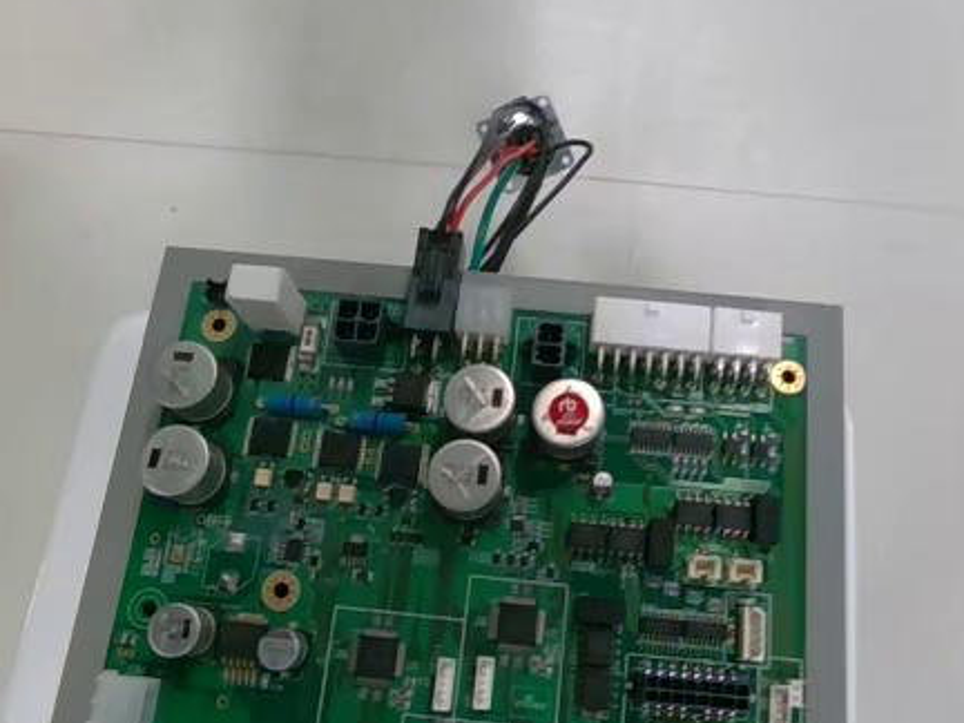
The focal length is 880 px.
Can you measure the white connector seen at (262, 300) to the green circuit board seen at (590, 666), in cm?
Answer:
12.3 centimetres
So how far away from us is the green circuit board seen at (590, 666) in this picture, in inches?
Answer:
8.4 inches
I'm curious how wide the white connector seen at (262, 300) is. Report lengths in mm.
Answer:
21 millimetres
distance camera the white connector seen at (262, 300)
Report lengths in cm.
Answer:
22.3 centimetres
